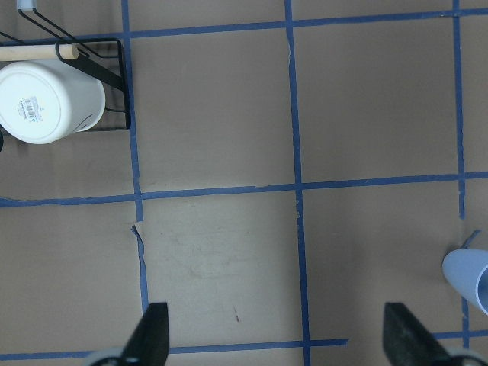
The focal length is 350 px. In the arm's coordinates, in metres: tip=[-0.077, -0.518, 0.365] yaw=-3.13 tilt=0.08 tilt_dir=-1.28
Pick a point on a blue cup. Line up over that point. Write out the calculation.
Blue cup: pixel (465, 266)
Spot straight below the gripper: (259, 214)
Error right in the picture ~ 0.266 m
Error up in the picture ~ -0.061 m
Picture right, in the arm's axes = (cos(yaw), sin(yaw)) = (cos(-3.13), sin(-3.13)) = (-1.000, -0.012)
Picture up, in the arm's axes = (-sin(yaw), cos(yaw)) = (0.012, -1.000)
Move = error right * picture right + error up * picture up = 0.266 * (-1.000, -0.012) + (-0.061) * (0.012, -1.000) = (-0.267, 0.058) m
Target = tip + move = (-0.077, -0.518) + (-0.267, 0.058) = (-0.344, -0.460) m
Distance to move = sqrt((-0.267)**2 + 0.058**2) = 0.273 m
Already lined up (within 0.02 m)? 0.273 >= 0.02, so no
